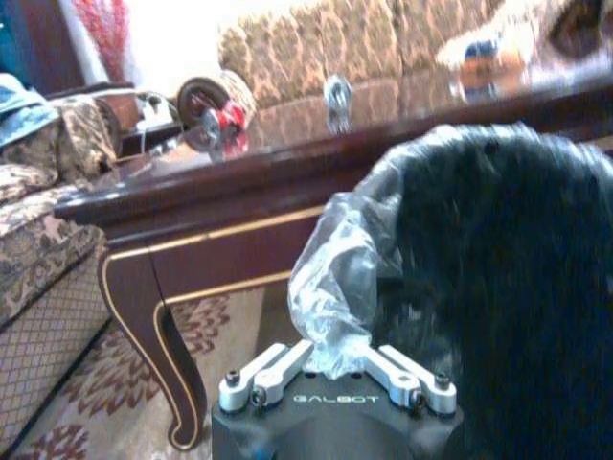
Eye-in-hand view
From the camera's viewpoint, the closer of the counter @ (230, 216) and the red can @ (222, 119) is the counter.
Seen from the camera, the silver can @ (336, 92) lies at a depth of 0.691 metres.
The segment joining the red can @ (222, 119) and the counter @ (230, 216) has a length of 0.262 metres.
The point at (284, 191) lies at roughly 0.562 metres from the camera.
The camera is separated from the point at (219, 80) by 1.633 metres.
